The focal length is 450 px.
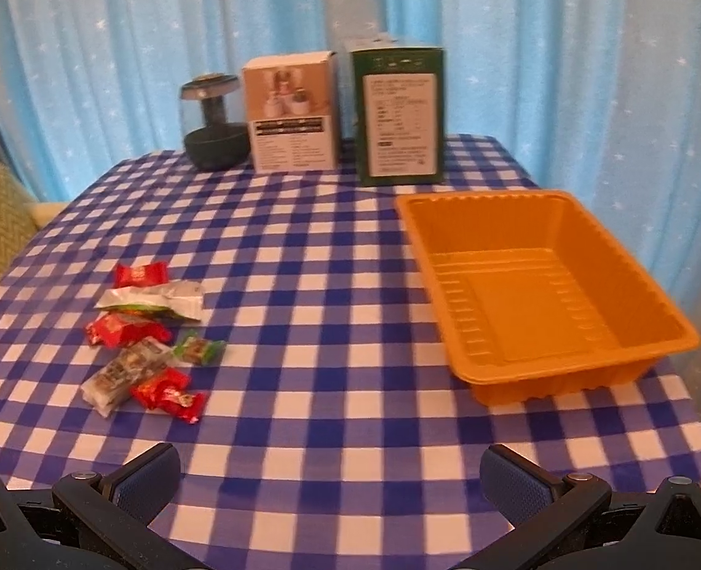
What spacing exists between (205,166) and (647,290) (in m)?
0.683

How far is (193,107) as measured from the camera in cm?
72.7

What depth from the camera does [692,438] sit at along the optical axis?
28.1cm

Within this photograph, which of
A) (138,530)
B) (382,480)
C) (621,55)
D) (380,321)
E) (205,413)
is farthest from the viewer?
(621,55)

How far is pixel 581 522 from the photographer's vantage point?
0.066 metres

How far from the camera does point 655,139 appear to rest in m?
0.744

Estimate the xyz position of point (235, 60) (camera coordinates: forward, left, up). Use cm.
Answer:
(91.6, 24.6, 50.4)

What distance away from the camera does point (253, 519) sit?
265 mm

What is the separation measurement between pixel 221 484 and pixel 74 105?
1297mm

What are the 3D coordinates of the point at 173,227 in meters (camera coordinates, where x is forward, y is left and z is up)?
(0.597, 0.240, 0.083)

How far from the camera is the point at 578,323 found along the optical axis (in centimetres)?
40.3

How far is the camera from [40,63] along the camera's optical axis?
3.380 ft

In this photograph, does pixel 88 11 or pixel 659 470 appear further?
pixel 88 11

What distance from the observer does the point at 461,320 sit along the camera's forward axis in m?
0.413

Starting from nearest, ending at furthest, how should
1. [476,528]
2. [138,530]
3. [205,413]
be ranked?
[138,530]
[476,528]
[205,413]

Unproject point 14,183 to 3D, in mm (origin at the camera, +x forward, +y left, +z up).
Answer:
(1249, 1137, 387)

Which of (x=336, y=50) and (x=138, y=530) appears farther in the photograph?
(x=336, y=50)

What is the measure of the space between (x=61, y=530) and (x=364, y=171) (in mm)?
616

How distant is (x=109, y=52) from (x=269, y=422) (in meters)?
1.102

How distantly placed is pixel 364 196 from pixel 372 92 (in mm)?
144

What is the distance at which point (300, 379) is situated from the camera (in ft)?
1.205

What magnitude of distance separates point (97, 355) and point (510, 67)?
0.825 m

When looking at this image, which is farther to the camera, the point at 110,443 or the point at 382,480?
the point at 110,443
